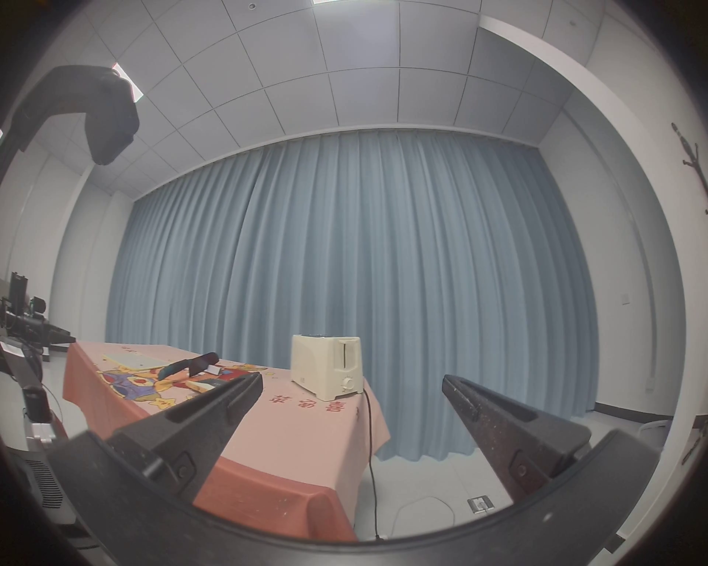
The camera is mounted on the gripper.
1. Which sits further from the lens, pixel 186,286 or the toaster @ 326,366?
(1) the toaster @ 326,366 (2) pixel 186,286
2
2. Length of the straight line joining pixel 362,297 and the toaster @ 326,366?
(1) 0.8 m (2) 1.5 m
1
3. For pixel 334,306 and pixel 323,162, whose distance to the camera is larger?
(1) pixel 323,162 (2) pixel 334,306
1
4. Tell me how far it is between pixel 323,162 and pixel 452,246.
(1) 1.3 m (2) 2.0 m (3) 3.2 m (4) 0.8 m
1
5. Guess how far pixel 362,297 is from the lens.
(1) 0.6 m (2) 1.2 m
2
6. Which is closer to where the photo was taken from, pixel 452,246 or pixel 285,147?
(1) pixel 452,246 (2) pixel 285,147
1
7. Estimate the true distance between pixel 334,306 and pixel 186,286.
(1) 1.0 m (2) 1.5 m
2
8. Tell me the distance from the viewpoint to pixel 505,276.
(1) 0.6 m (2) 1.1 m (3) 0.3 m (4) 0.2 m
2
